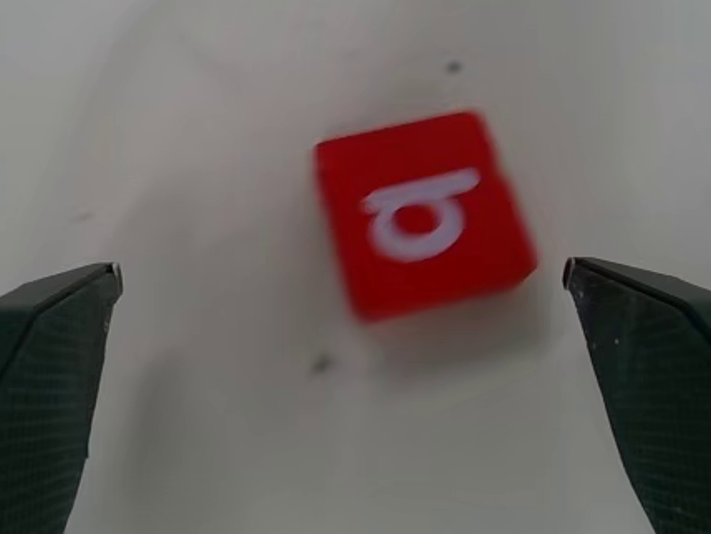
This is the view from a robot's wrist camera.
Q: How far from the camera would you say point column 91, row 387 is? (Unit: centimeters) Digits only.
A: 9.0
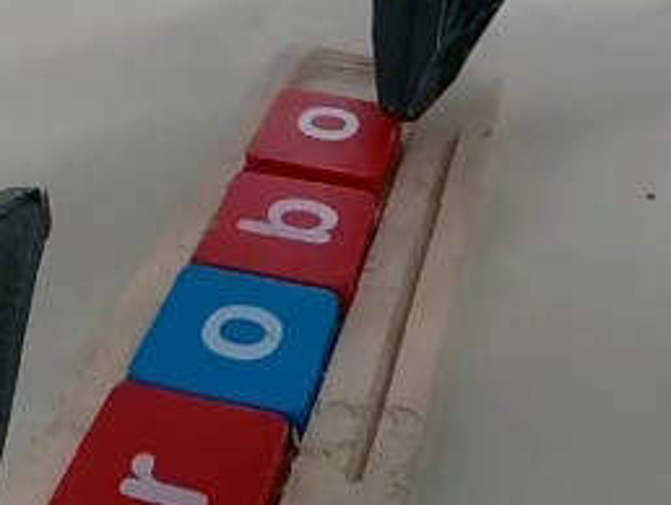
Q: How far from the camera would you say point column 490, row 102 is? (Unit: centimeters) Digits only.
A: 26.3
